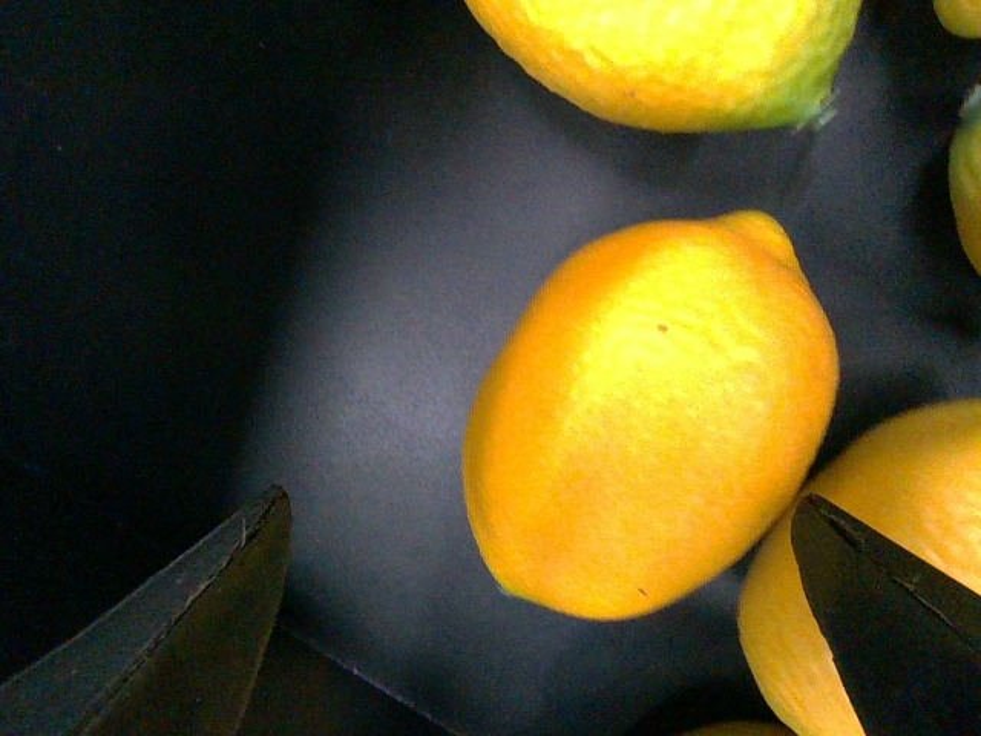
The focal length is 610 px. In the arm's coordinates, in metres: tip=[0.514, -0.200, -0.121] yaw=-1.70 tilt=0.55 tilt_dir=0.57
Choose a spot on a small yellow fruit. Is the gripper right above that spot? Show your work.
Small yellow fruit: at (652, 405)
Where the gripper would land: (547, 503)
Offset right in the image ≈ 0.017 m
Offset up in the image ≈ 0.018 m
Image right, in the arm's axes = (cos(yaw), sin(yaw)) = (cos(-1.70), sin(-1.70)) = (-0.129, -0.992)
Image up, in the arm's axes = (-sin(yaw), cos(yaw)) = (0.992, -0.129)
Move = offset right · image right + offset up · image up = 0.017 · (-0.129, -0.992) + 0.018 · (0.992, -0.129) = (0.016, -0.019) m
Target = tip + move = (0.514, -0.200) + (0.016, -0.019) = (0.530, -0.219) m
Length of the move = √(0.016² + (-0.019)²) = 0.025 m
Lined up (within 0.02 m)? 0.025 ≥ 0.02, so no
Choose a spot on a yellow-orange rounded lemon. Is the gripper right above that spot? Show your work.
Yellow-orange rounded lemon: at (908, 479)
Where the gripper would land: (547, 503)
Offset right in the image ≈ 0.059 m
Offset up in the image ≈ 0.006 m
Image right, in the arm's axes = (cos(yaw), sin(yaw)) = (cos(-1.70), sin(-1.70)) = (-0.129, -0.992)
Image up, in the arm's axes = (-sin(yaw), cos(yaw)) = (0.992, -0.129)
Move = offset right · image right + offset up · image up = 0.059 · (-0.129, -0.992) + 0.006 · (0.992, -0.129) = (-0.002, -0.059) m
Target = tip + move = (0.514, -0.200) + (-0.002, -0.059) = (0.512, -0.259) m
Length of the move = √((-0.002)² + (-0.059)²) = 0.059 m
Lined up (within 0.02 m)? 0.059 ≥ 0.02, so no
